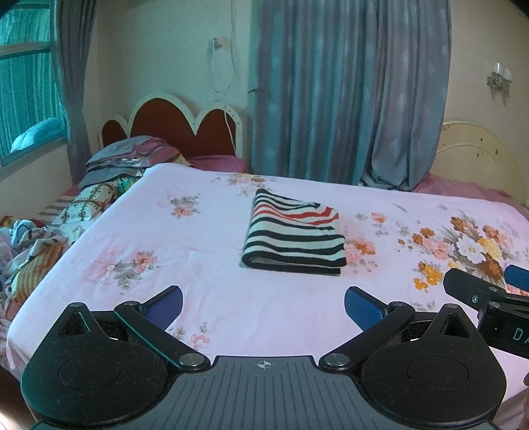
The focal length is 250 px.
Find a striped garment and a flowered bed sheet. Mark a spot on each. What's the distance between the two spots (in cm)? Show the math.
Striped garment: pixel (291, 235), depth ≈ 63.8 cm
Flowered bed sheet: pixel (179, 229), depth ≈ 71.8 cm
Difference across the image ≈ 32.6 cm
Depth difference = 71.8 − 63.8 = 8.0 cm
Total distance = √(difference across the image² + depth difference²) = √(32.6² + 8.0²) = 33.6 cm
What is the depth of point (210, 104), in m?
1.71
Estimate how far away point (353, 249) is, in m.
0.66
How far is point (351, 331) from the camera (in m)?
0.45
